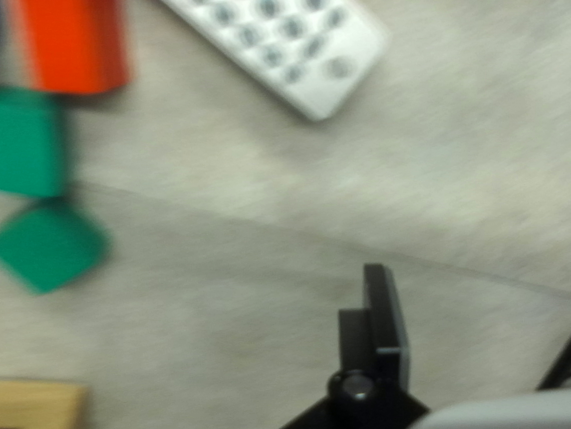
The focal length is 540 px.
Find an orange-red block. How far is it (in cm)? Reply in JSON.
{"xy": [70, 29], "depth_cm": 20.7}
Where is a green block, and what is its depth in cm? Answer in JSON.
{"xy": [47, 244], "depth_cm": 26.0}
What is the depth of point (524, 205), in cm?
30.9
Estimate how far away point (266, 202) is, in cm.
29.1
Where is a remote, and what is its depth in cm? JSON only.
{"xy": [306, 44], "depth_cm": 22.6}
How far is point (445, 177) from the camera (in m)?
0.294
